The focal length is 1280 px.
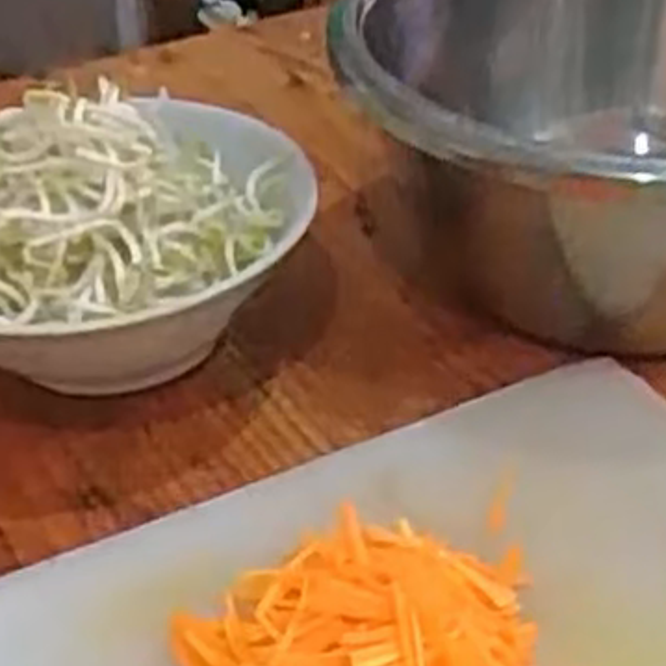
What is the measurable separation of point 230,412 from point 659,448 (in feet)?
0.49

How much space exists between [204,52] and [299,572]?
1.390 ft

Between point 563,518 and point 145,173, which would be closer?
point 563,518

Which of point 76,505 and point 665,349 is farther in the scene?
point 665,349

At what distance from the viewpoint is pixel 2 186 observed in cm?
44.0

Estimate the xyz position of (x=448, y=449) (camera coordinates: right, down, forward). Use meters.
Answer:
(0.037, 0.038, 0.412)

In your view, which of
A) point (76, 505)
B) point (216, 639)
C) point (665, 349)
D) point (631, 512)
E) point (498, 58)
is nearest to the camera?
point (216, 639)

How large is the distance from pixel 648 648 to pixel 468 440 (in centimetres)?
10.1

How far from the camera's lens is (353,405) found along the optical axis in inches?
18.04

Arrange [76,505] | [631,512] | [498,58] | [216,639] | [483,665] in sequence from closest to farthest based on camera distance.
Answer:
1. [483,665]
2. [216,639]
3. [631,512]
4. [76,505]
5. [498,58]

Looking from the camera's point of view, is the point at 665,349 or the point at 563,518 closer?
the point at 563,518

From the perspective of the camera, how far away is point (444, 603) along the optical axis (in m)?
0.32

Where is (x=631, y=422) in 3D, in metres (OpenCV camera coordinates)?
(0.096, 0.028, 0.407)

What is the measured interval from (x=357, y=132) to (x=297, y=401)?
0.21 metres

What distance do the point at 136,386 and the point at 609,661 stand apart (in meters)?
0.21

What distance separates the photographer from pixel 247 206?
46.7 centimetres

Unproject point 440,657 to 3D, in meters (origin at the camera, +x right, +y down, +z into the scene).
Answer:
(0.026, 0.079, 0.305)

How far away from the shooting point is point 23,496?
427mm

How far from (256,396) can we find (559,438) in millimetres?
112

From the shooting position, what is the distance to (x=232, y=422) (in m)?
0.45

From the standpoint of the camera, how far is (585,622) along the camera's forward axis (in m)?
0.35

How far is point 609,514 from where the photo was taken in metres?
0.38

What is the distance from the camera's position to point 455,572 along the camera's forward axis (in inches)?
13.08
